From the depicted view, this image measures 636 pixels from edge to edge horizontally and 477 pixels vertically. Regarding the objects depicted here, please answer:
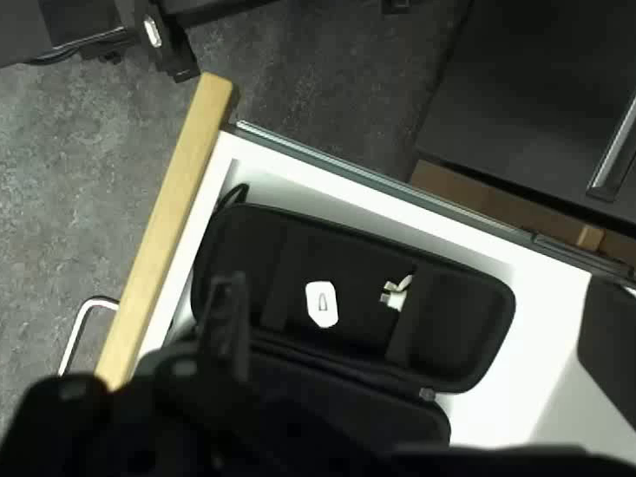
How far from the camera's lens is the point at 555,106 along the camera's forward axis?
2.408ft

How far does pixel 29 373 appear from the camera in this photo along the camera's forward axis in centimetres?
123.3

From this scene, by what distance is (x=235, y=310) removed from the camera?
140mm

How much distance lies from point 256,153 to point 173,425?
31.6 cm

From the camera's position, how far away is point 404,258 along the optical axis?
46.8cm

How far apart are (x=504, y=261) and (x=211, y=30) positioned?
82.3 cm

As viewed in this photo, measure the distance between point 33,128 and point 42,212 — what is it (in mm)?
156

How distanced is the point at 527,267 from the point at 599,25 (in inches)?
14.75

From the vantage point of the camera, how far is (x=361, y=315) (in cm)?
48.3

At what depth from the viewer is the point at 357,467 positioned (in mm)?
85

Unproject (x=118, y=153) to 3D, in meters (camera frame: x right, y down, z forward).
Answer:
(-0.370, -0.158, 1.161)

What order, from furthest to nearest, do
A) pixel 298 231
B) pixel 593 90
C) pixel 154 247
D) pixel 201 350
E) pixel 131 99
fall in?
1. pixel 131 99
2. pixel 593 90
3. pixel 298 231
4. pixel 154 247
5. pixel 201 350

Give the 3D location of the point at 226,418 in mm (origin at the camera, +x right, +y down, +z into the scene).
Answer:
(-14, 27, 96)

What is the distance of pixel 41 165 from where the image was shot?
1152mm

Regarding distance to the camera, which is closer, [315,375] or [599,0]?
[315,375]

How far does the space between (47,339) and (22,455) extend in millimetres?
1241

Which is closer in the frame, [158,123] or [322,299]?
[322,299]

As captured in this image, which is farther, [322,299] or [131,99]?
[131,99]

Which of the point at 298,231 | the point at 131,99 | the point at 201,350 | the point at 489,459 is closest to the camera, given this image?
the point at 489,459

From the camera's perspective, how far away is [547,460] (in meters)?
0.098

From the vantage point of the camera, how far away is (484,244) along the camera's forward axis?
45.1 cm

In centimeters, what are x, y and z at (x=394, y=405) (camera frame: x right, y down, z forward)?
(5.6, 12.5, 48.1)

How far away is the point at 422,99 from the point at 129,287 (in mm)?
912
